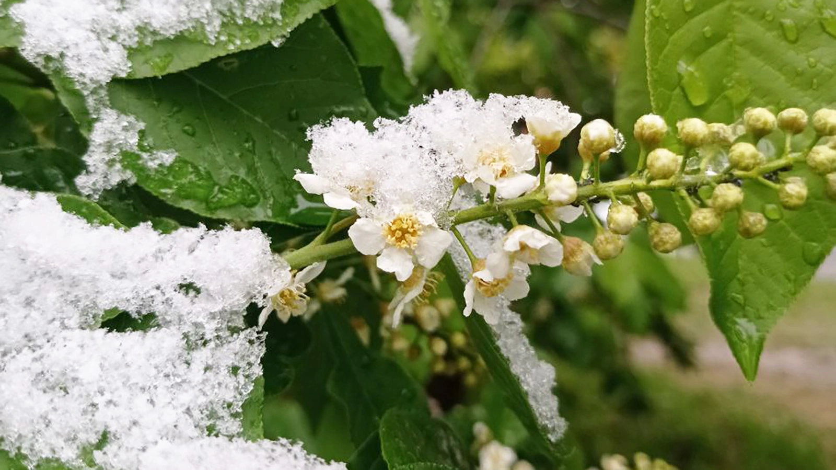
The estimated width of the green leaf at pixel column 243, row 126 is 37 millimetres.
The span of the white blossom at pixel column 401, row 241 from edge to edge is 14 millimetres.
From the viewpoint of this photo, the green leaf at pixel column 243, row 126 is 197 millimetres away.
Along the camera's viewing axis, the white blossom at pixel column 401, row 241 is 177 millimetres out.
